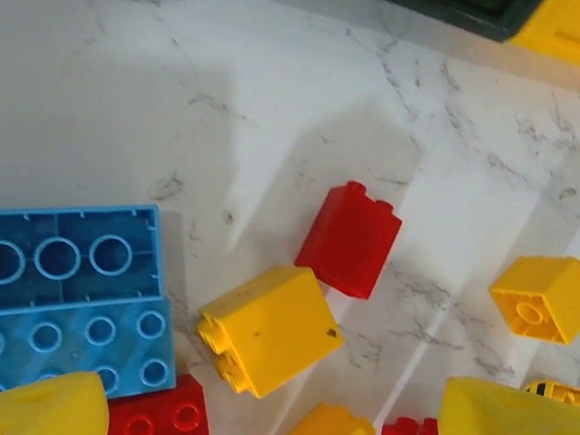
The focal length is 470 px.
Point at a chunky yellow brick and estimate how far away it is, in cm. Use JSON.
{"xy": [268, 331], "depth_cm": 16.2}
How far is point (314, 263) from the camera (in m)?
0.19
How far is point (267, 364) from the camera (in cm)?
16.3
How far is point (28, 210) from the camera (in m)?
0.14
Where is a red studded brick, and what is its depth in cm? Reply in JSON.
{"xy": [156, 430], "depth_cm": 15.8}
